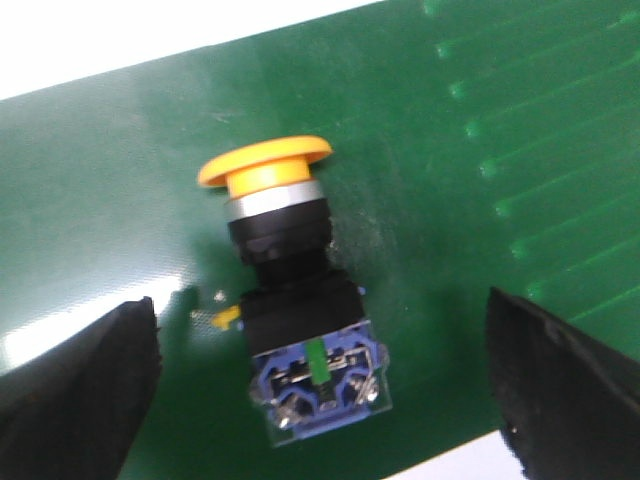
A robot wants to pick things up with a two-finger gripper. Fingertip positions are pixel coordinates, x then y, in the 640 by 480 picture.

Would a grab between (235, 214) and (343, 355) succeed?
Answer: No

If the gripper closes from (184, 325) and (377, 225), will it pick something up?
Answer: Yes

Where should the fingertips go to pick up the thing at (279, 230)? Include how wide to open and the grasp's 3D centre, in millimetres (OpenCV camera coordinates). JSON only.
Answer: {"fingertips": [[200, 308], [373, 262]], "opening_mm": 54, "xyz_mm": [-10, 20, 150]}

